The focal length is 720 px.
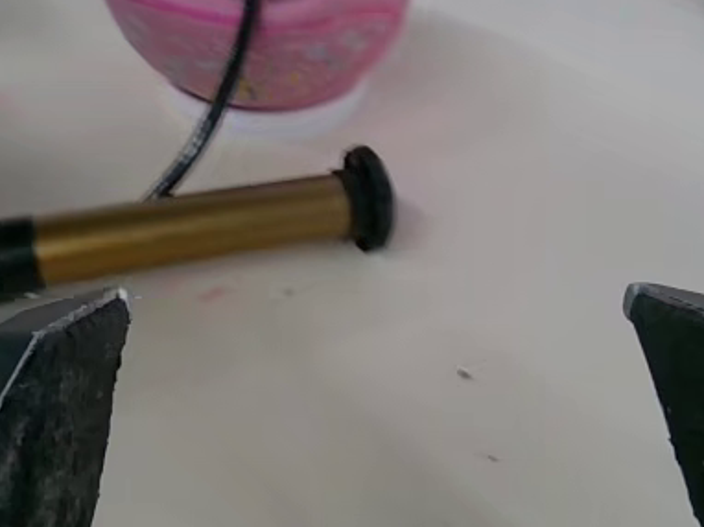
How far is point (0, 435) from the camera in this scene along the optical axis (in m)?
0.06

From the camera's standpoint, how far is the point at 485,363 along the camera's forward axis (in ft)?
0.87

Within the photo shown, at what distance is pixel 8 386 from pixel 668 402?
7.8 cm

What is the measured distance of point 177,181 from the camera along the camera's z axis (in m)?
0.30

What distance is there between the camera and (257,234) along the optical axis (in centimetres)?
29.4

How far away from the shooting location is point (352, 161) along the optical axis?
1.014 feet

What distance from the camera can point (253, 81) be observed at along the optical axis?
1.150ft

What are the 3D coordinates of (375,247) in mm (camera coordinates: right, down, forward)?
(9, -7, 311)

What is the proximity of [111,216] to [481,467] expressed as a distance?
166 mm

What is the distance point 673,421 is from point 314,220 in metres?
0.22

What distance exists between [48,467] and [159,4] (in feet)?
1.00

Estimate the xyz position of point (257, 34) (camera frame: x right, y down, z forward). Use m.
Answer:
(-0.043, -0.103, 0.323)

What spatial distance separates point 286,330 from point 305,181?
0.07 meters

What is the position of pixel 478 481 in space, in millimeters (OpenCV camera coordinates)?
(38, 67, 224)

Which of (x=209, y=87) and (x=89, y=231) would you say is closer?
(x=89, y=231)

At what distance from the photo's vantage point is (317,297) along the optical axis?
11.56 inches

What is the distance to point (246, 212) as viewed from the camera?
292 mm

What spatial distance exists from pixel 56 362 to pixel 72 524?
18 mm

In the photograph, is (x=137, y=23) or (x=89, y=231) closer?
(x=89, y=231)

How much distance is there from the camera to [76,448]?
0.257 feet
